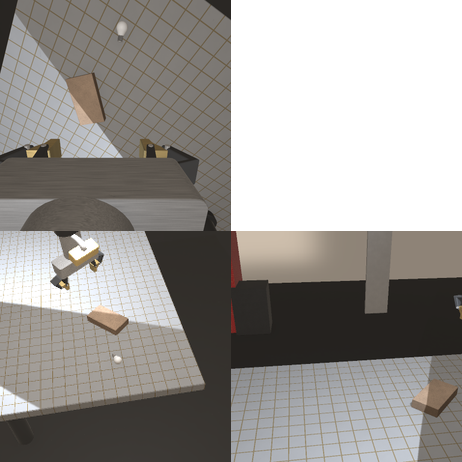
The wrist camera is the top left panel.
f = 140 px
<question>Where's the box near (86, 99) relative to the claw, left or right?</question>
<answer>Left.</answer>
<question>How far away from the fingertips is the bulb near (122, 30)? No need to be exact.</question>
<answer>10 inches.</answer>
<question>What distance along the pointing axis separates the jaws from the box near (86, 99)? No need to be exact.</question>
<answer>8 inches.</answer>
